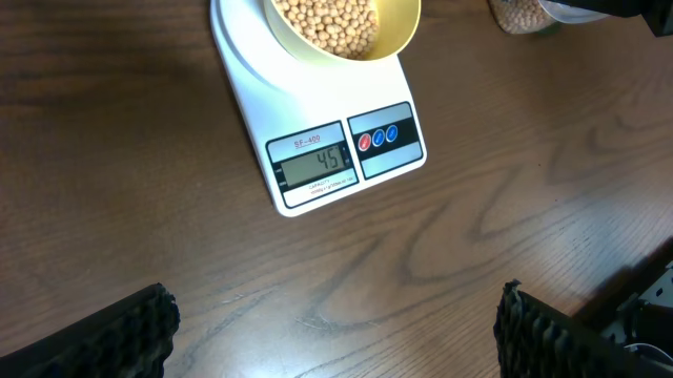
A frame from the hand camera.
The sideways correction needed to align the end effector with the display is 0.021 meters left.
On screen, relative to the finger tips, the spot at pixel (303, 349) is lower.
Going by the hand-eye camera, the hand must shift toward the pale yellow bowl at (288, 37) up.
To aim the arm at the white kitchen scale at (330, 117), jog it 0.007 meters left and 0.001 meters up.
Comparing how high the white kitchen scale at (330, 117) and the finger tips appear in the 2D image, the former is higher.
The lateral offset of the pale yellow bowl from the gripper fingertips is 0.033 meters left.
